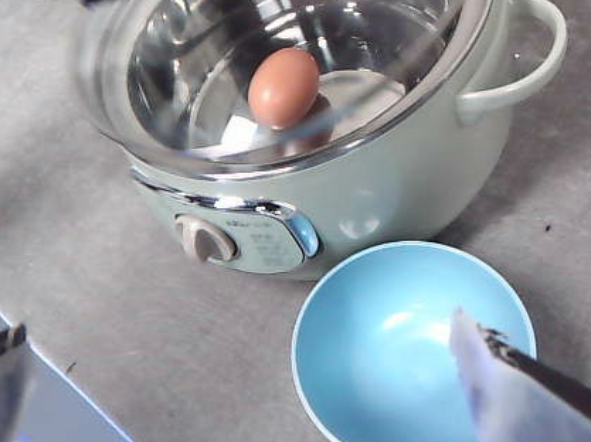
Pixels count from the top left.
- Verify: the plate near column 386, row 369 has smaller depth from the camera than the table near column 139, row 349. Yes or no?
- Yes
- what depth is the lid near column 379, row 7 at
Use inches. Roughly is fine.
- 18 inches
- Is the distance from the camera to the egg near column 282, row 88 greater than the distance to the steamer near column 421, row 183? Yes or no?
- Yes
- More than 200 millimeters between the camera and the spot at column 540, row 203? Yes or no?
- Yes
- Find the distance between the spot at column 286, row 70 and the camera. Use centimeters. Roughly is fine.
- 40 centimeters
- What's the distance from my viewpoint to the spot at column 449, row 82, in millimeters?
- 311 millimeters
